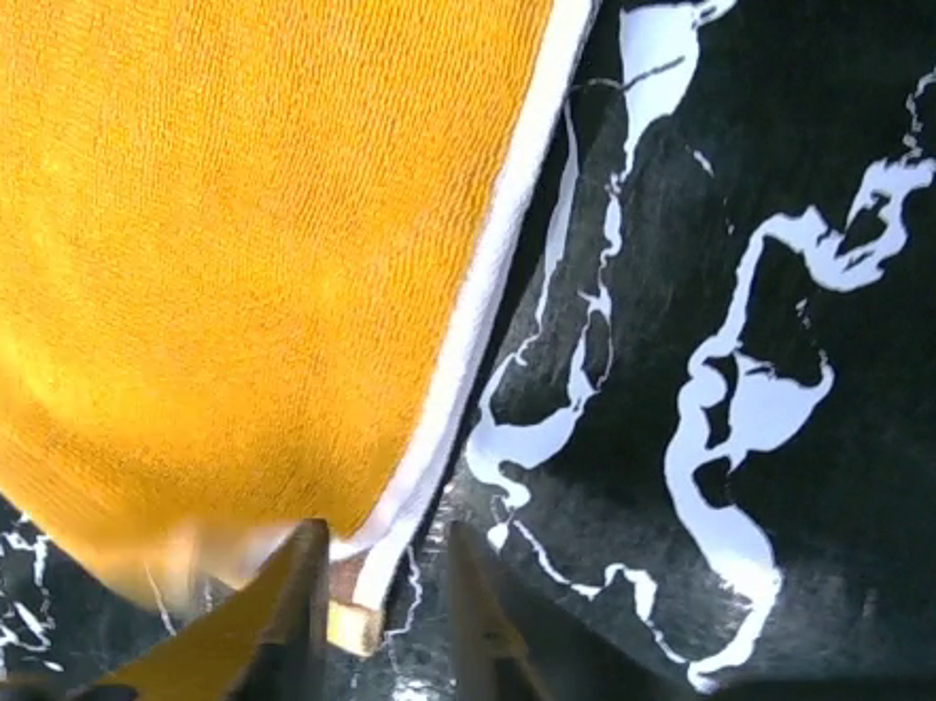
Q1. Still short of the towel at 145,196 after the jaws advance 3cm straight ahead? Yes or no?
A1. yes

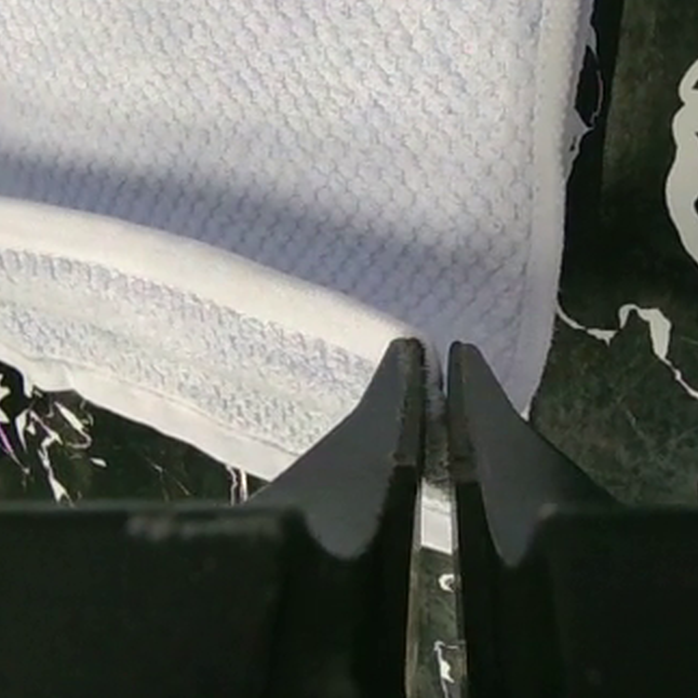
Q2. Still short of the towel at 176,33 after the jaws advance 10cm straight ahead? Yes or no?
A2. no

